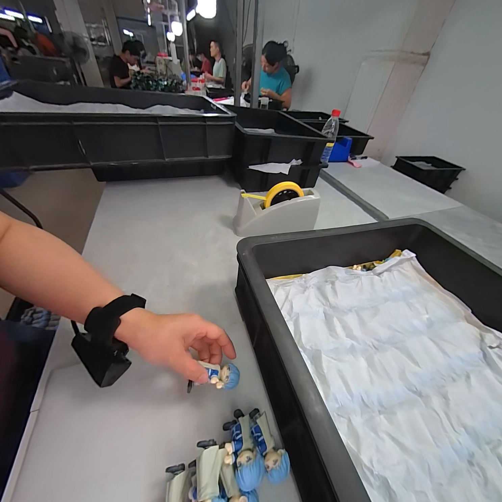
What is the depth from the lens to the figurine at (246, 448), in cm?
22.0
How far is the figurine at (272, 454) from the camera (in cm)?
23.3
